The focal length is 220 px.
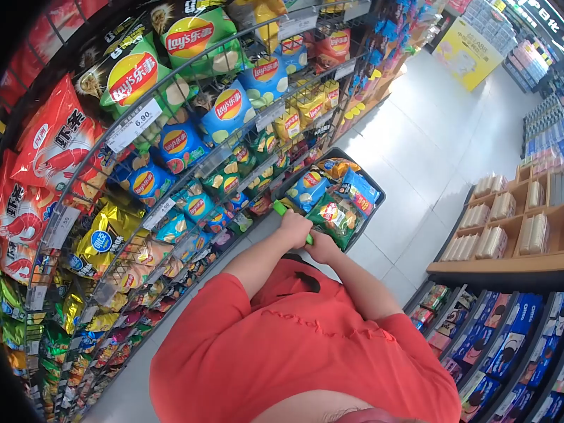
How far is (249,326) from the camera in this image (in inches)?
9.97

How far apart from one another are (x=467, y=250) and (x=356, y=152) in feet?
3.741

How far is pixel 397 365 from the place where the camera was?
20.1 cm

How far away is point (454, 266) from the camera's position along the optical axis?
107.9 cm

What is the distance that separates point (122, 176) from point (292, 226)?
45.1cm

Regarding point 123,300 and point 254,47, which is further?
point 123,300

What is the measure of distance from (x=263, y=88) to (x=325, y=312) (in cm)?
56.8

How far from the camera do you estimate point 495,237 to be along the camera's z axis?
83.6 cm

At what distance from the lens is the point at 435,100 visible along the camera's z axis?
1.594 m

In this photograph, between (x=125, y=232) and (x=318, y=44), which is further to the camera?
(x=318, y=44)

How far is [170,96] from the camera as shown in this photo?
0.869 feet

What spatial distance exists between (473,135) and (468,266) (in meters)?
1.699

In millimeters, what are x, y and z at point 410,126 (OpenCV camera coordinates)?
(1150, -795, 1613)

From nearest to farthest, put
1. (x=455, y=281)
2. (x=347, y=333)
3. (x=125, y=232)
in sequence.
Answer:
(x=347, y=333) < (x=125, y=232) < (x=455, y=281)

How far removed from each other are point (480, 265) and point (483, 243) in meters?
0.154

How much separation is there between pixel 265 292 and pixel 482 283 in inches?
55.21

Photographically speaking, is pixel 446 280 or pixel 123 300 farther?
pixel 446 280

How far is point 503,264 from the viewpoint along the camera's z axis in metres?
0.766

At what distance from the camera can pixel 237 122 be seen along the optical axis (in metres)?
0.506

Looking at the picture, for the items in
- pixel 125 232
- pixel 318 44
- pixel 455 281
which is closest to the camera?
pixel 125 232

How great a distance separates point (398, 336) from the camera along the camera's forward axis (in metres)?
0.288

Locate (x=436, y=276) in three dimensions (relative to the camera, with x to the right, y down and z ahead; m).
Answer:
(1.122, 0.481, 1.242)

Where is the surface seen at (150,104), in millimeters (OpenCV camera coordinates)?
(-191, -150, 239)
